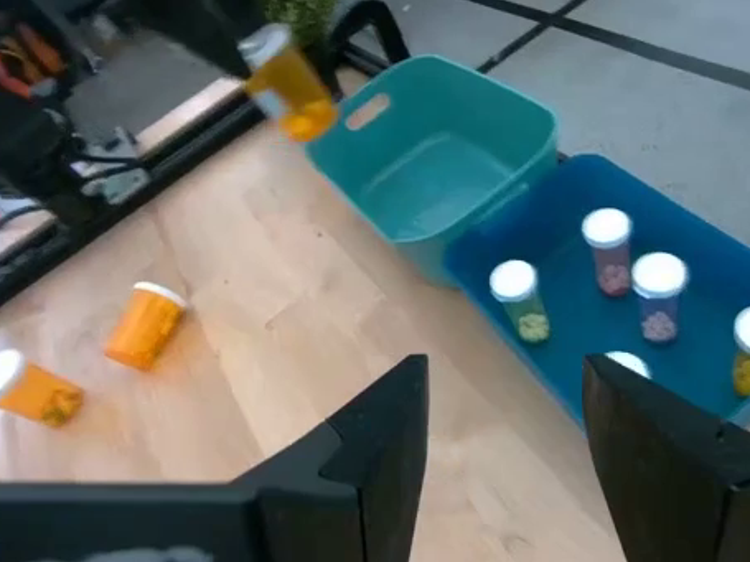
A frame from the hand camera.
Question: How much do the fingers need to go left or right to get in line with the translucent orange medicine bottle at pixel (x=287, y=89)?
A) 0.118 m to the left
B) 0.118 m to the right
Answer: A)

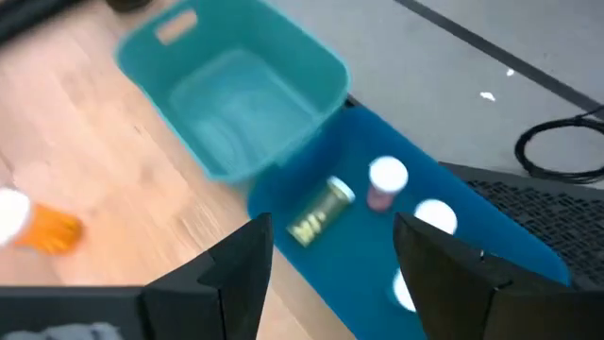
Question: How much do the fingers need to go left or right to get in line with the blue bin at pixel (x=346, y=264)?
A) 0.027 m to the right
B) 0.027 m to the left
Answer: A)

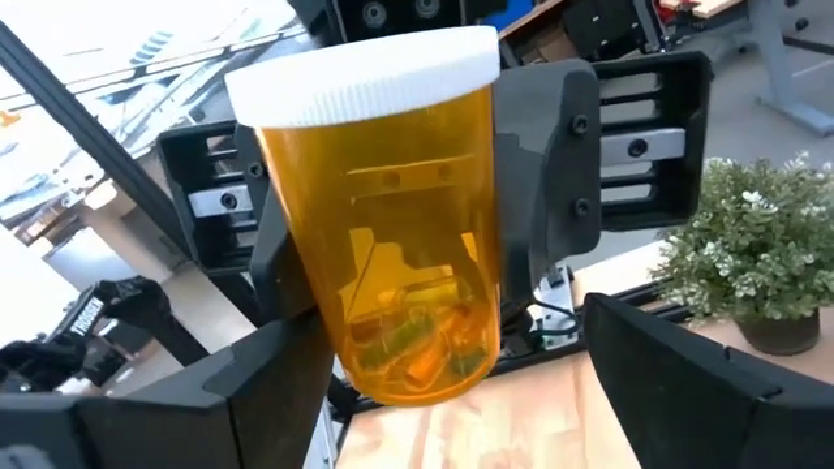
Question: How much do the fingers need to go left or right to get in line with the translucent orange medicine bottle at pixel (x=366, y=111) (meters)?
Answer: 0.018 m to the left

